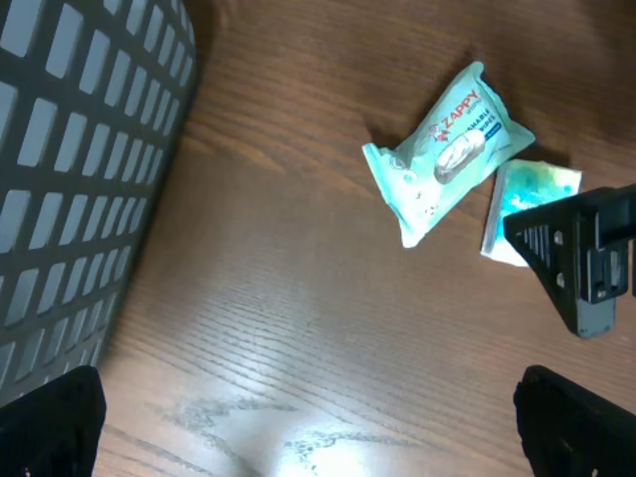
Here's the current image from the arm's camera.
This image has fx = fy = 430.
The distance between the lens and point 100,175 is 23 cm.
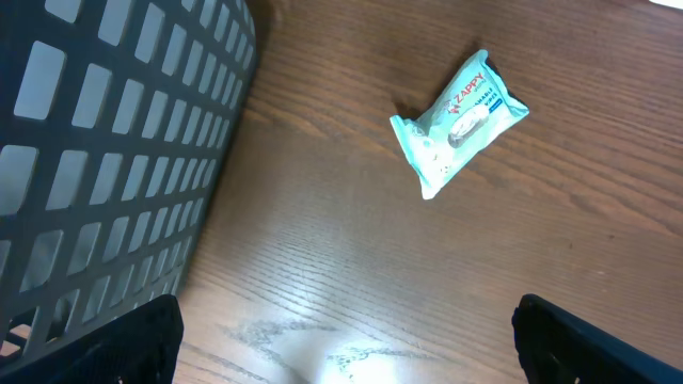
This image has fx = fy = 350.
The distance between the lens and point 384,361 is 35 cm.
